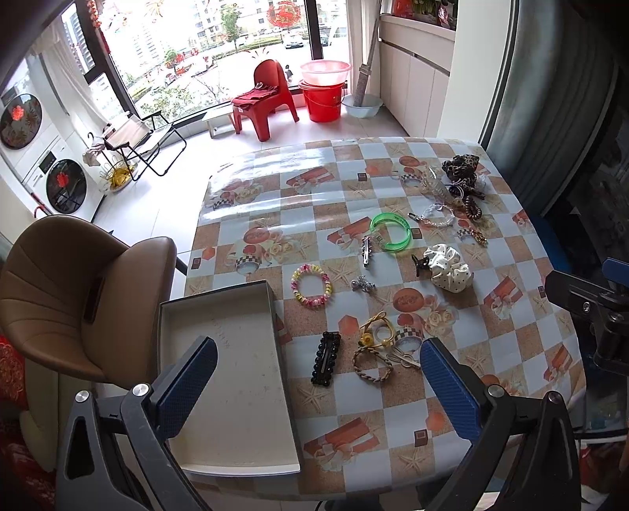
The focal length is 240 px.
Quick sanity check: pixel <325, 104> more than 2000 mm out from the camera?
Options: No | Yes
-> No
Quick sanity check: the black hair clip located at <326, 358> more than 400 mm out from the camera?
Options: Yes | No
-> No
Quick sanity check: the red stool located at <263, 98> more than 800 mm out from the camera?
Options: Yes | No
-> Yes
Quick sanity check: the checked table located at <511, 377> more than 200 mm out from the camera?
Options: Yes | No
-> Yes
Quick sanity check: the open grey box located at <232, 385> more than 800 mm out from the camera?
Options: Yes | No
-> No
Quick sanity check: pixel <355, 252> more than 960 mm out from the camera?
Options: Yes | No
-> No
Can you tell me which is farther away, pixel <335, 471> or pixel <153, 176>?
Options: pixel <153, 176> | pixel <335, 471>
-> pixel <153, 176>
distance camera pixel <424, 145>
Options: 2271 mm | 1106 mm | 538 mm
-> 538 mm
